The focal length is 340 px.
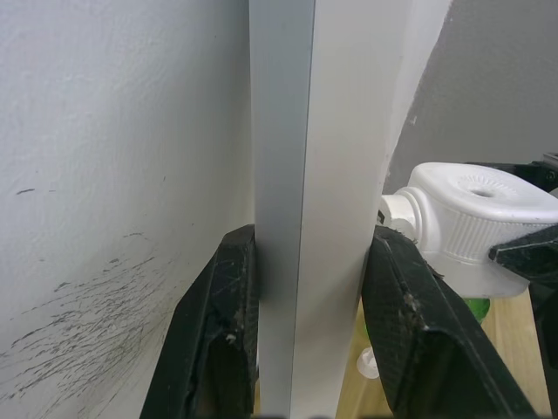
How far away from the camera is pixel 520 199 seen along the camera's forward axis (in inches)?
4.91

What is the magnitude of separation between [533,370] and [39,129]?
1.799 ft

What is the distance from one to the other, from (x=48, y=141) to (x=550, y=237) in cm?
14.7

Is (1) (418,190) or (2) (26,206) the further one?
(1) (418,190)

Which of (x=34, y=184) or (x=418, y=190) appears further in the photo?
(x=418, y=190)

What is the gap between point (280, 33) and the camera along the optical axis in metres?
0.06

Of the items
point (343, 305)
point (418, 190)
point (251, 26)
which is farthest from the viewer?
point (418, 190)

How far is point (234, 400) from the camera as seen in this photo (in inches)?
2.71

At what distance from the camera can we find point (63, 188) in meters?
0.08

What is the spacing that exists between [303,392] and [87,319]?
69 millimetres

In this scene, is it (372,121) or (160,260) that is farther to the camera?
(160,260)

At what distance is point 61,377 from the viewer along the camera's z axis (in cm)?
10.1

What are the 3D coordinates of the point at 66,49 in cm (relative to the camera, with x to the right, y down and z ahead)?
(-4.1, -3.1, 6.8)

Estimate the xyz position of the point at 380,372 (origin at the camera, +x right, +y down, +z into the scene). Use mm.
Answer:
(23, 37, 75)

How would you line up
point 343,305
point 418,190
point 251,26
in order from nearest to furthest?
1. point 251,26
2. point 343,305
3. point 418,190

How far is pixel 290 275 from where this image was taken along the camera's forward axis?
0.264 feet

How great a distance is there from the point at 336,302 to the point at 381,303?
0.050 ft

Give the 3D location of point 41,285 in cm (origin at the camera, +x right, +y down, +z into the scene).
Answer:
(-5.7, 2.0, 8.3)

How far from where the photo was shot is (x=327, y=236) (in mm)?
76

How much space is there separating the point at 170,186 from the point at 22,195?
0.142ft

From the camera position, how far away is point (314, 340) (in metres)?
0.09

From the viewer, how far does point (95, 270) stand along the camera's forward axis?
0.10 metres
